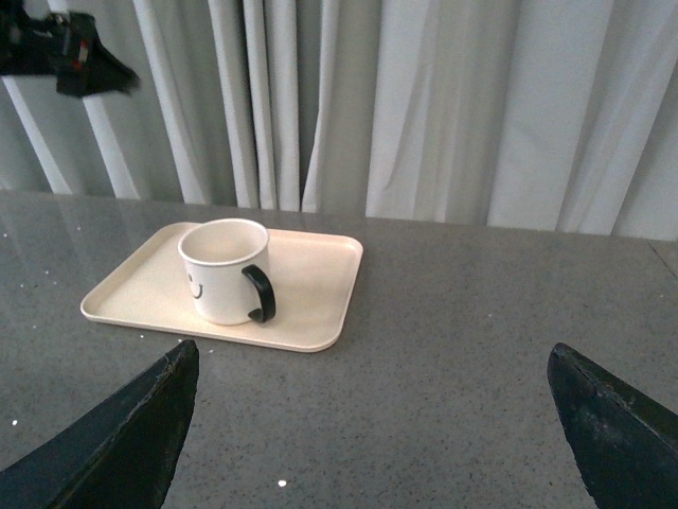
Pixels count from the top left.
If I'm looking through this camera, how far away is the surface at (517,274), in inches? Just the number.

22.1

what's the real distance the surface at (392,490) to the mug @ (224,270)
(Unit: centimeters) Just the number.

24.8

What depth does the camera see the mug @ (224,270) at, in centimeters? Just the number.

42.1

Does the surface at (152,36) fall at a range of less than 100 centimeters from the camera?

yes

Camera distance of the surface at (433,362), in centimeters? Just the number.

42.4

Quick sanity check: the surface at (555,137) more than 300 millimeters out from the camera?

yes

